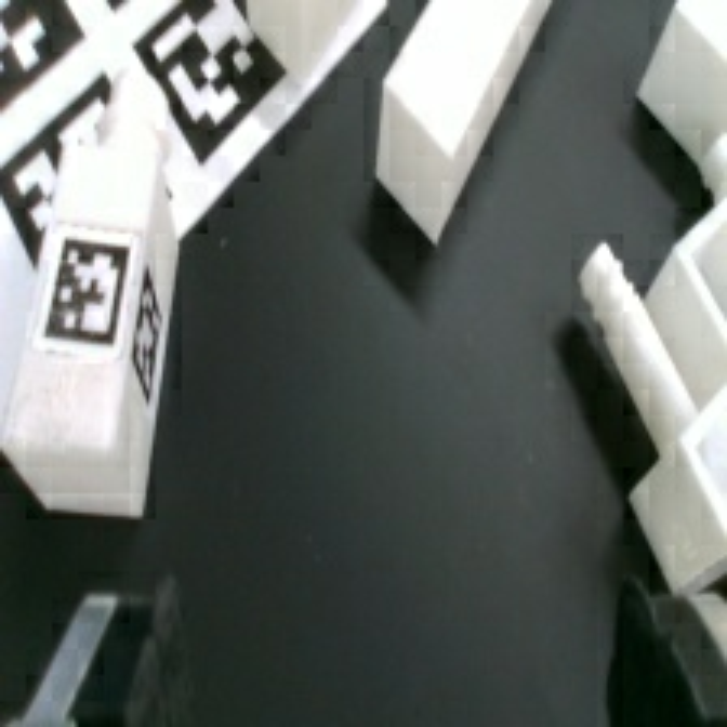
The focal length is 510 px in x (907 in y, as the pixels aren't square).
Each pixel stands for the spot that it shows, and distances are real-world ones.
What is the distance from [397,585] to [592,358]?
0.094 m

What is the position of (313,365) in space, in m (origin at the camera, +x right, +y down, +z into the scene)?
(-0.020, 0.002, 0.188)

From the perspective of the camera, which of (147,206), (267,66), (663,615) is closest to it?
(663,615)

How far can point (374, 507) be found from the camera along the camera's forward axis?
0.176 meters

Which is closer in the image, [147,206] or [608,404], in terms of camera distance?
[147,206]

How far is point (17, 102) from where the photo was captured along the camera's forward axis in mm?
206

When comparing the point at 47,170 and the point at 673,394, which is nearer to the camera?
the point at 673,394

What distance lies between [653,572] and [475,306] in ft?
0.267

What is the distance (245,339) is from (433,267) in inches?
2.95

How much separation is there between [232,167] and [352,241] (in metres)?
0.052

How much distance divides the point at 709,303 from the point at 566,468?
0.057 meters

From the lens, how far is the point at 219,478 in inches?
6.83

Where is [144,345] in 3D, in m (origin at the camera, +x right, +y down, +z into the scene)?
(-0.071, -0.002, 0.163)

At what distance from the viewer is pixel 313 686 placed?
0.159 m

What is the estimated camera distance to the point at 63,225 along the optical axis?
16.0 centimetres

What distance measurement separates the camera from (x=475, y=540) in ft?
0.578

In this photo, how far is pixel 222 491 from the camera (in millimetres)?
172

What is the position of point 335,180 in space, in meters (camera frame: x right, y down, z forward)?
(-0.014, -0.041, 0.212)

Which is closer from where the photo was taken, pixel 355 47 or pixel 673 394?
pixel 673 394

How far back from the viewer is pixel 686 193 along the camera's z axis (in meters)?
0.228

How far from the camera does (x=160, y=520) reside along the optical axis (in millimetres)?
168

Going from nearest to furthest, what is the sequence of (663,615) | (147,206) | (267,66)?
(663,615) < (147,206) < (267,66)
